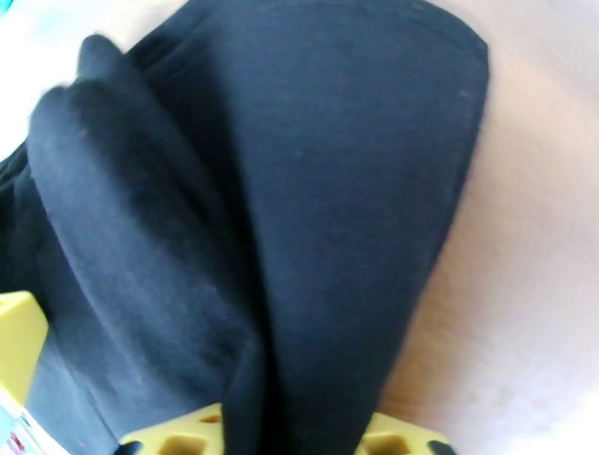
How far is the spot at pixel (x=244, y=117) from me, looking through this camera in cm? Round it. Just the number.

7

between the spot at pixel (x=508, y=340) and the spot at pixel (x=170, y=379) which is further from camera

spot at pixel (x=170, y=379)

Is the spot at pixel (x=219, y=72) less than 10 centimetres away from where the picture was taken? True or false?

true

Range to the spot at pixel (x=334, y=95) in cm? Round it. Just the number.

7

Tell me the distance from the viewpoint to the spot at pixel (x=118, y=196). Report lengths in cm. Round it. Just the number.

7

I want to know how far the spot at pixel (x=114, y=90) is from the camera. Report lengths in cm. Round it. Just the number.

8

